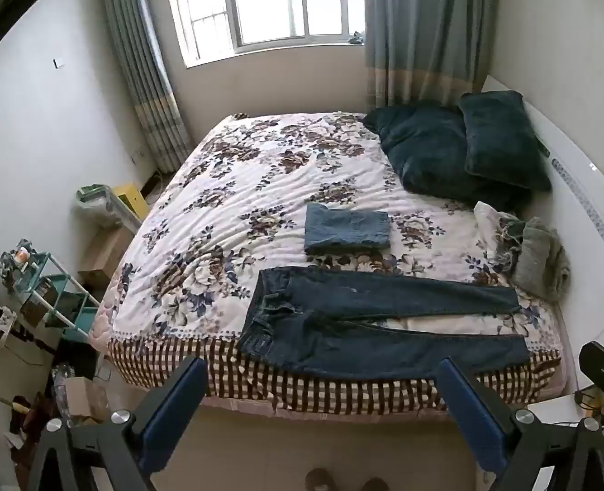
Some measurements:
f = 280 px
Depth difference? point (215, 138) vs. the bed at (239, 204). (Unit: metres) Answer in a sentence.
Answer:
The distance from the camera to point (215, 138) minus the distance to the bed at (239, 204) comes out to 0.545 m.
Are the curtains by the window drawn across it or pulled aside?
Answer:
Pulled aside
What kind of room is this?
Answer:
A bedroom
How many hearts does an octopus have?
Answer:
Three
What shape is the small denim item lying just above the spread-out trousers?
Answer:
Roughly rectangular
